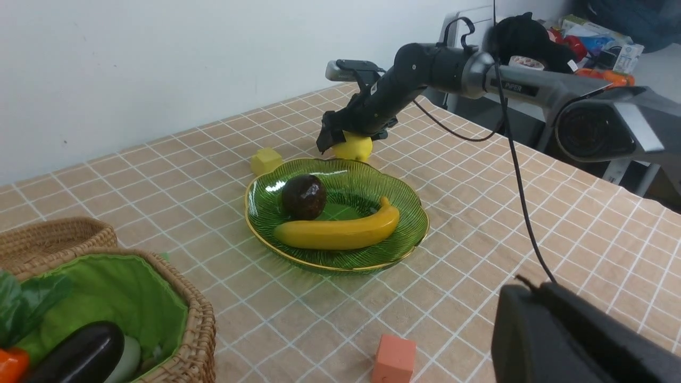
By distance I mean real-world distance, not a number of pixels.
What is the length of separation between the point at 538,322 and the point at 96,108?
76.1 centimetres

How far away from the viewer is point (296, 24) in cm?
94.0

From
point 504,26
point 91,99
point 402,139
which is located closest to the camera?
point 91,99

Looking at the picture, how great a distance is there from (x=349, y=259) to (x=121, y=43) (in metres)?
0.455

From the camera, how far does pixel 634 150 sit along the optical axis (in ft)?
1.485

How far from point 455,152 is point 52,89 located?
0.679m

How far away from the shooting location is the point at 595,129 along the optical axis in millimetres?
476

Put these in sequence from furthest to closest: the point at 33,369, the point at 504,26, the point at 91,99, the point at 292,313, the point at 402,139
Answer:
1. the point at 504,26
2. the point at 402,139
3. the point at 91,99
4. the point at 292,313
5. the point at 33,369

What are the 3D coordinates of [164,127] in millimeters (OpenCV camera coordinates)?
(-306, -120, 822)

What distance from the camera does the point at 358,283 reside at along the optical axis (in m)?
0.611

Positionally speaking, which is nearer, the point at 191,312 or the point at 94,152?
the point at 191,312

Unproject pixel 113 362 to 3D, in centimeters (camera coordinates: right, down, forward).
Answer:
(-18.1, 13.0, 37.9)

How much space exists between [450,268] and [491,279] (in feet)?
0.180

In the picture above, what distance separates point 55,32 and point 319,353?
1.741 ft

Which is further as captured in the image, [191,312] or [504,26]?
[504,26]

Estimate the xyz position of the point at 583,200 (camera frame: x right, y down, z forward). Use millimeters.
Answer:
(415, 6, 838)

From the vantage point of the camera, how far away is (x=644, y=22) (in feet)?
5.776

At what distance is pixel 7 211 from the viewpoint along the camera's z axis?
0.638 meters

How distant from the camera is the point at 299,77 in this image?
1015mm

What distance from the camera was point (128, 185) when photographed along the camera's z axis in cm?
72.0

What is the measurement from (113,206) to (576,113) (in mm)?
596

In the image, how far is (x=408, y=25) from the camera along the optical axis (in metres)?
1.224
